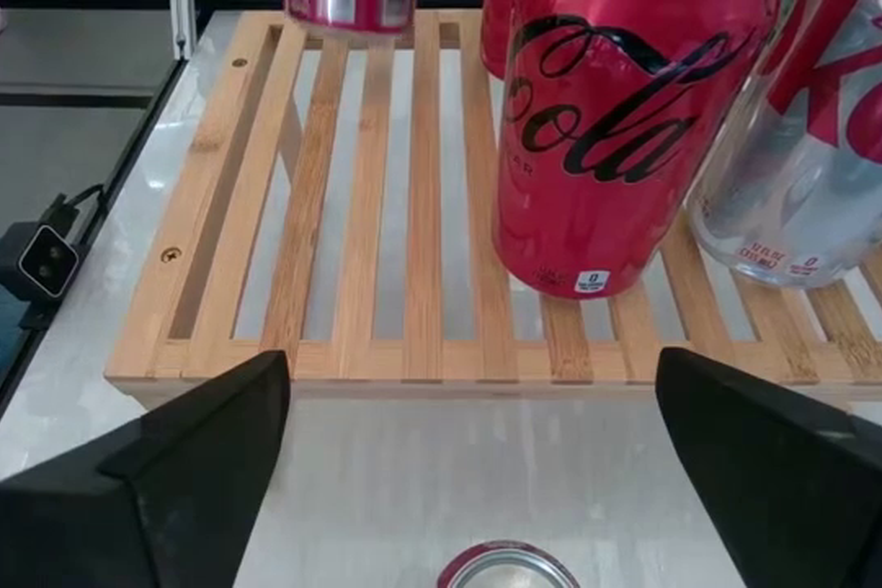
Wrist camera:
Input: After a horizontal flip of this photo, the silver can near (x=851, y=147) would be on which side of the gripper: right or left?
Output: left
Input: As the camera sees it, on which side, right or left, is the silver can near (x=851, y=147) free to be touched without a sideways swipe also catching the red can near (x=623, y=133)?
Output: right
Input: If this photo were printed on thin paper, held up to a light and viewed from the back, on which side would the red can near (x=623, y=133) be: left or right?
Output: left
